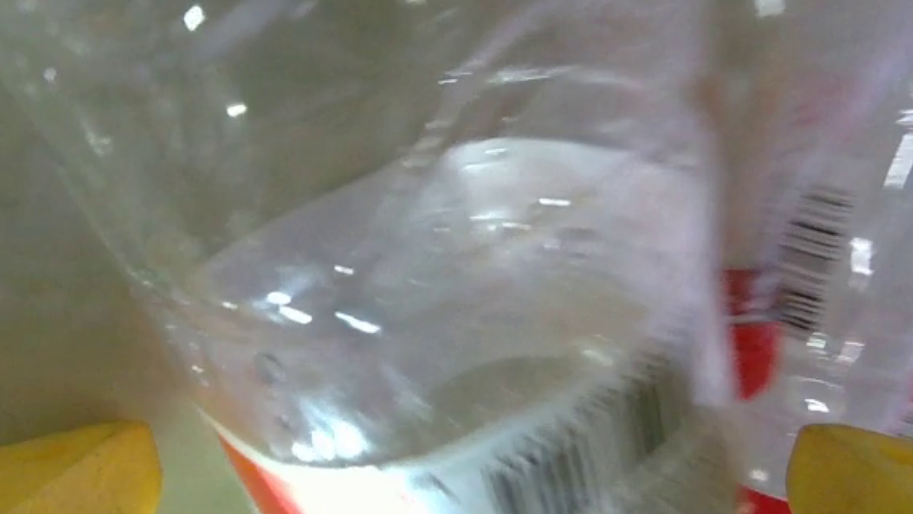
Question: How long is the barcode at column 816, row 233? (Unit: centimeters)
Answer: About 2.8 cm

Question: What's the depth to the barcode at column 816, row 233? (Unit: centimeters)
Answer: About 11.7 cm

